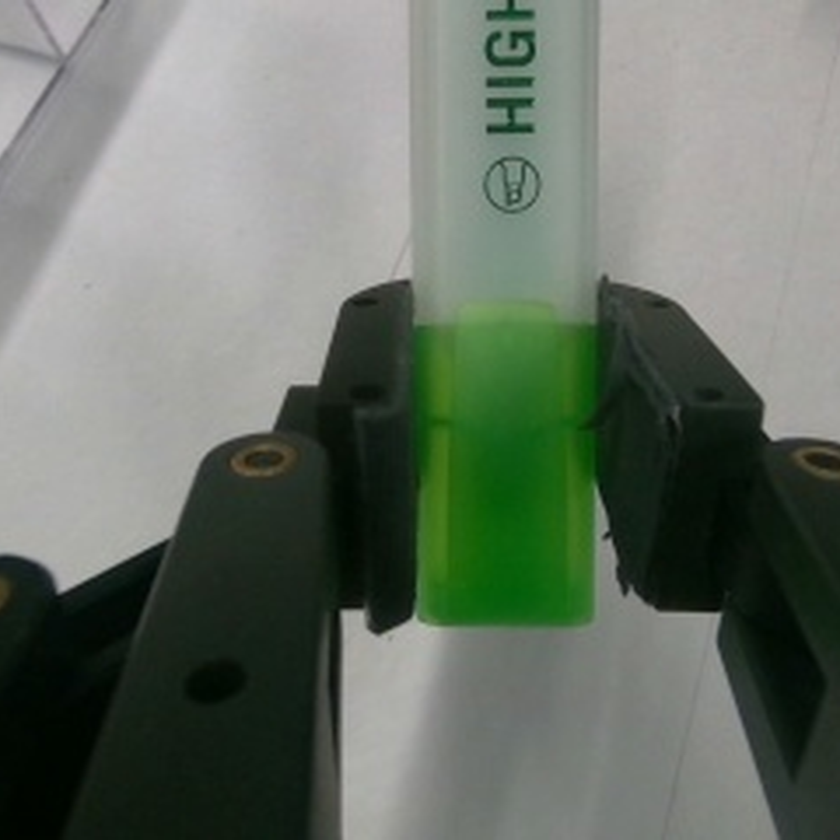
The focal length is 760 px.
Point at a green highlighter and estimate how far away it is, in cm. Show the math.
Position in the image: (505, 271)
Edges: (418, 313), (593, 313)
Size in the image = 593 - 418 = 175 px
True size ~ 2.1 cm
Depth = focal length * true size / size in the image = 760 * 2.1 / 175 = 9.1 cm
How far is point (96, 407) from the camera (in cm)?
17.5
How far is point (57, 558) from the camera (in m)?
0.164
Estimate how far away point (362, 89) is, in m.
0.204
